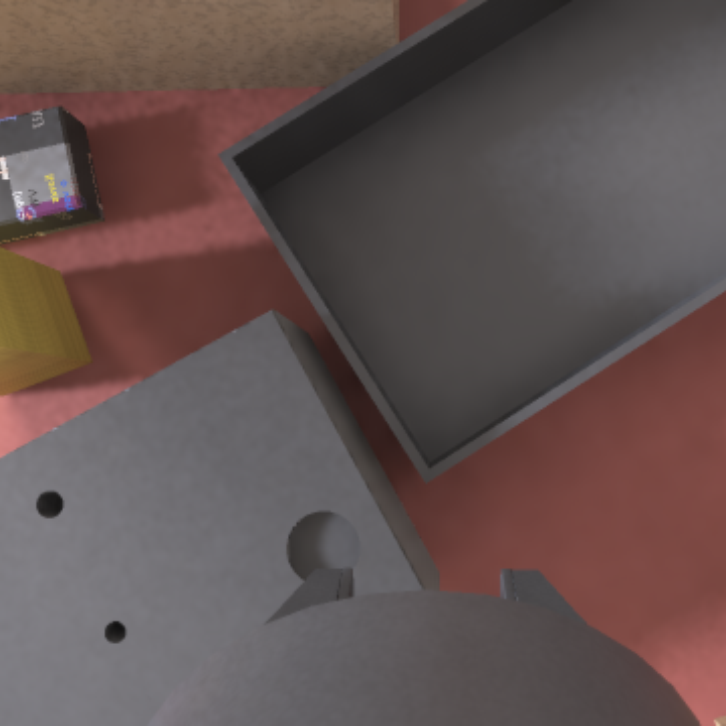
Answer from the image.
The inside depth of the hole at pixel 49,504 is 0.9 cm.
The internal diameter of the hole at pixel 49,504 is 0.6 cm.
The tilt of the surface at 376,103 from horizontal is 90 deg.
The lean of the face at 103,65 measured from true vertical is 0 deg.
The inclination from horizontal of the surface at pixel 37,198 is 0 deg.
